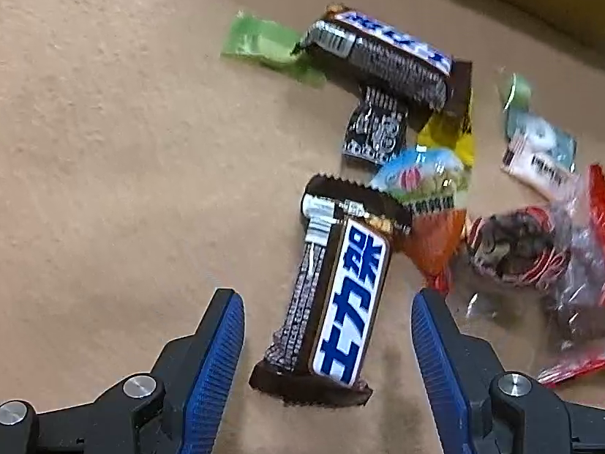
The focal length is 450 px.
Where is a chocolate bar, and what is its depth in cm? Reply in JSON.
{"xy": [385, 58], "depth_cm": 17.5}
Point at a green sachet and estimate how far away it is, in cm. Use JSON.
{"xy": [267, 42], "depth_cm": 18.7}
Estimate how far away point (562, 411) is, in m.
0.06
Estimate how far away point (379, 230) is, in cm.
15.4
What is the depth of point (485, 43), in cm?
22.8
